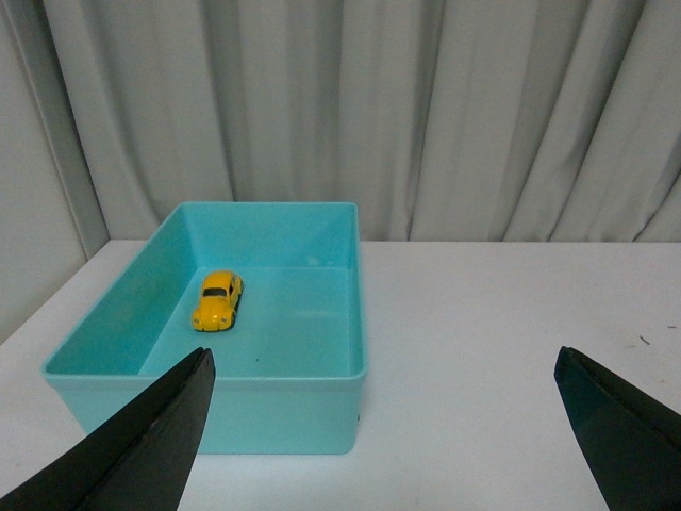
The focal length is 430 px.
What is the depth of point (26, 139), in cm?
51.5
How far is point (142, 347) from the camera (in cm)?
44.4
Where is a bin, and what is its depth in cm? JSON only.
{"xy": [320, 416], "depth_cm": 32.9}
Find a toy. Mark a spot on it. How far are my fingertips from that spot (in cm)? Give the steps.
Where the fingertips would meet: pixel (377, 351), depth ≈ 10.2 cm
Toy: pixel (218, 299), depth ≈ 48.6 cm
Forward = object depth − fingertip depth = 48.6 − 10.2 = 38.4 cm
Right of the fingertips ≈ -14.8 cm
Down from the fingertips ≈ 2.2 cm
Distance = √(forward² + right² + down²) = √(38.4² + (-14.8)² + 2.2²) = 41.2 cm
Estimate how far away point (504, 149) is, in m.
0.586
